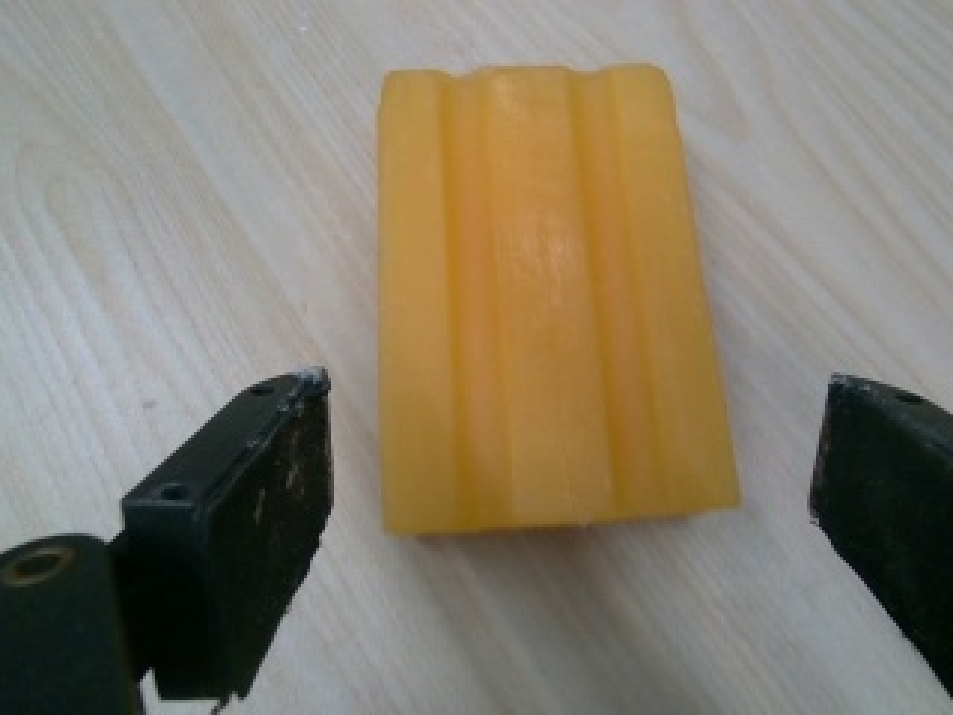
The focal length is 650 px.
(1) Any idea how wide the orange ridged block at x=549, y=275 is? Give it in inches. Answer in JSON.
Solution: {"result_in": 2.8}
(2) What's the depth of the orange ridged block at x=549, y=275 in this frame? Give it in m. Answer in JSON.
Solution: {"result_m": 0.140}
